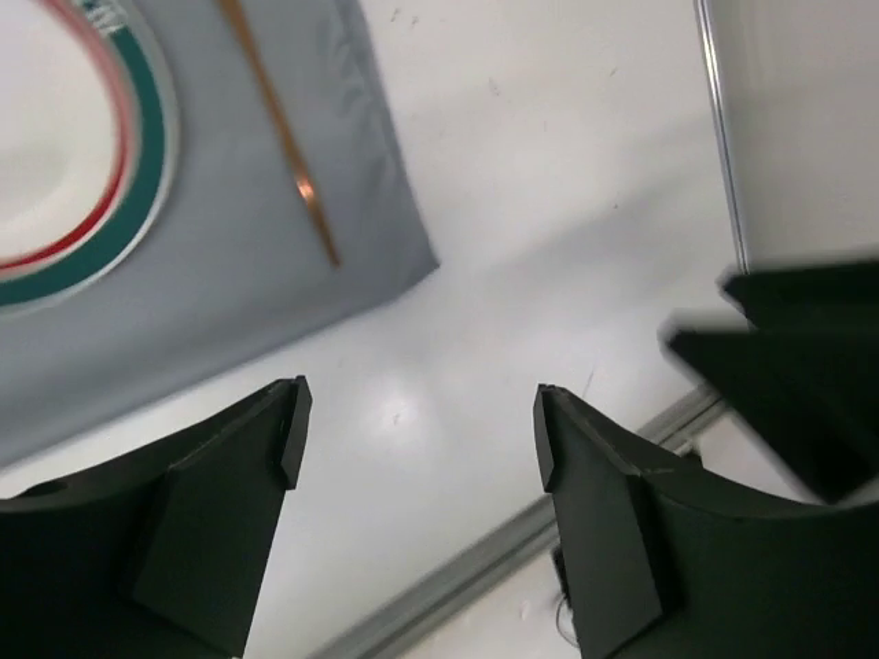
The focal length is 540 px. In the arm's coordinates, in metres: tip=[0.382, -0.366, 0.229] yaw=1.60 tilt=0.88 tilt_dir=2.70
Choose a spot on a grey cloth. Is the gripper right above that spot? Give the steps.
Grey cloth: pixel (230, 278)
Spot straight below the gripper: (264, 321)
Gap right in the picture ≈ -0.020 m
Gap up in the picture ≈ 0.028 m
Picture right, in the arm's axes = (cos(yaw), sin(yaw)) = (cos(1.60), sin(1.60)) = (-0.029, 1.000)
Picture up, in the arm's axes = (-sin(yaw), cos(yaw)) = (-1.000, -0.029)
Move = gap right × picture right + gap up × picture up = -0.020 × (-0.029, 1.000) + 0.028 × (-1.000, -0.029) = (-0.027, -0.021) m
New position = tip + move = (0.382, -0.366) + (-0.027, -0.021) = (0.355, -0.387) m
Distance to move = √((-0.027)² + (-0.021)²) = 0.034 m
Lined up (within 0.02 m)? 0.034 ≥ 0.02, so no
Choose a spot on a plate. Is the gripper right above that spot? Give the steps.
Plate: pixel (89, 113)
Spot straight below the gripper: (264, 321)
Gap right in the picture ≈ -0.088 m
Gap up in the picture ≈ 0.115 m
Picture right, in the arm's axes = (cos(yaw), sin(yaw)) = (cos(1.60), sin(1.60)) = (-0.029, 1.000)
Picture up, in the arm's axes = (-sin(yaw), cos(yaw)) = (-1.000, -0.029)
Move = gap right × picture right + gap up × picture up = -0.088 × (-0.029, 1.000) + 0.115 × (-1.000, -0.029) = (-0.112, -0.091) m
New position = tip + move = (0.382, -0.366) + (-0.112, -0.091) = (0.270, -0.457) m
Distance to move = √((-0.112)² + (-0.091)²) = 0.144 m
Lined up (within 0.02 m)? 0.144 ≥ 0.02, so no
